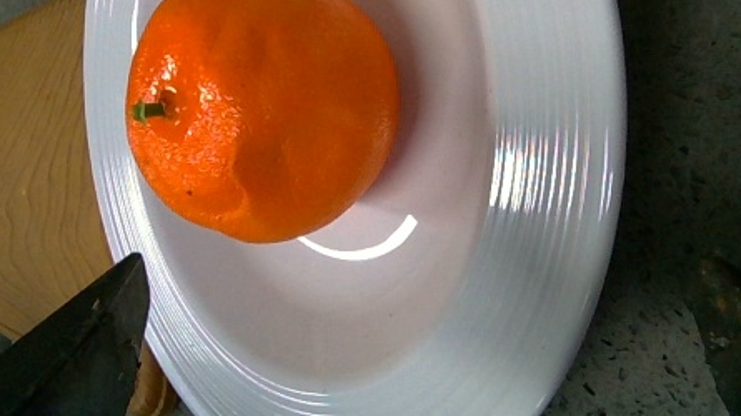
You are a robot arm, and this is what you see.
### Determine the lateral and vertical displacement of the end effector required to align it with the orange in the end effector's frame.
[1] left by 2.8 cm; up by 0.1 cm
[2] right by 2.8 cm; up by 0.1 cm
[1] left by 2.8 cm; up by 0.1 cm

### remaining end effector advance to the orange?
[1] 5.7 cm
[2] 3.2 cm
[1] 5.7 cm

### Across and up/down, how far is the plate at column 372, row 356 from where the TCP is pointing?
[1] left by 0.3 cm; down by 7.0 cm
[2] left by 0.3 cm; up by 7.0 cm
[1] left by 0.3 cm; down by 7.0 cm

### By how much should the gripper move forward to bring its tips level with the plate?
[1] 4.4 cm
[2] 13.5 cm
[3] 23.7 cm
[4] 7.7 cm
[1] 4.4 cm

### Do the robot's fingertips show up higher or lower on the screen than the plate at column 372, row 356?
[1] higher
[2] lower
[1] higher

